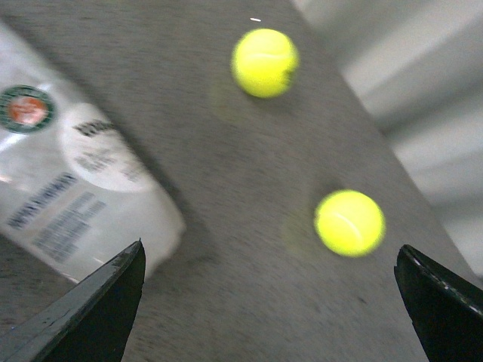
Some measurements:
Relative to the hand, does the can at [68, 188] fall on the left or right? left
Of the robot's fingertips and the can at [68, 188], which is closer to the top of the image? the can at [68, 188]
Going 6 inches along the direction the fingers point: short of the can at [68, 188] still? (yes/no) no
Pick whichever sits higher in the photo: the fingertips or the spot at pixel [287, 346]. the fingertips
